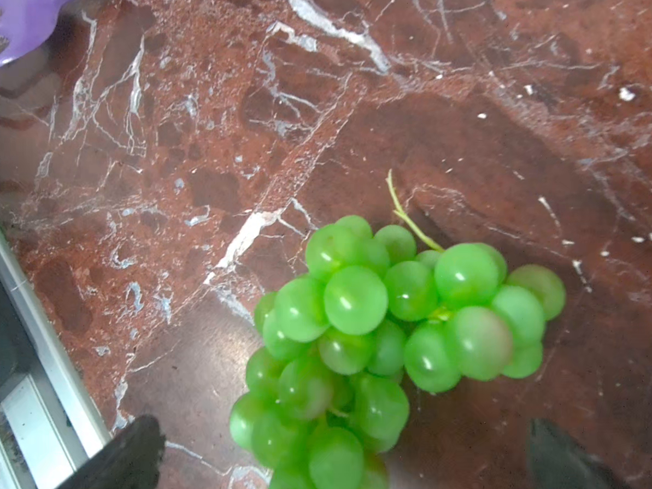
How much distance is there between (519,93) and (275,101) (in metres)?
0.131

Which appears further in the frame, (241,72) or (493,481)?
(241,72)

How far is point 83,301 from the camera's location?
0.708 ft

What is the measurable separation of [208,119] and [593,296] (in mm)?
216

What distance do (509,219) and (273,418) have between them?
129mm

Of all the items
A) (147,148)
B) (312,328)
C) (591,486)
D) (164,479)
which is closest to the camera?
(591,486)

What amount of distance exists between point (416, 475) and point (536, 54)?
0.641 feet

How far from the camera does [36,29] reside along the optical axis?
245 mm

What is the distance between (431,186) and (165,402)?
16.6cm

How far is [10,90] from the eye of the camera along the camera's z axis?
267mm

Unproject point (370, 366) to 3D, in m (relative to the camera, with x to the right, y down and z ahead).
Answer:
(0.016, 0.039, 0.130)

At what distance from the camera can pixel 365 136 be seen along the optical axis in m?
0.194

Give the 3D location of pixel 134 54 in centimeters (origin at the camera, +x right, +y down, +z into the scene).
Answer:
(-12.7, -11.9, 24.6)

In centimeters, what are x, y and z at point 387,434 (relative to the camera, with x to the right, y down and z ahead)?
(2.1, 5.9, 12.5)

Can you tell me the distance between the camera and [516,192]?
170 millimetres

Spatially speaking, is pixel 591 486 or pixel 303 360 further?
pixel 303 360

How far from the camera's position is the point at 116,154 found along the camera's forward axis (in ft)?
0.760

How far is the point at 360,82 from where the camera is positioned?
201 millimetres

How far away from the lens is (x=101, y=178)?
23.1 centimetres

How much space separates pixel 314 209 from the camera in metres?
0.193

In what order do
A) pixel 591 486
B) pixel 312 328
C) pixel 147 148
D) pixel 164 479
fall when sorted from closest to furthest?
1. pixel 591 486
2. pixel 312 328
3. pixel 164 479
4. pixel 147 148

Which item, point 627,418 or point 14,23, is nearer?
point 627,418

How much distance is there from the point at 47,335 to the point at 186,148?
0.125m
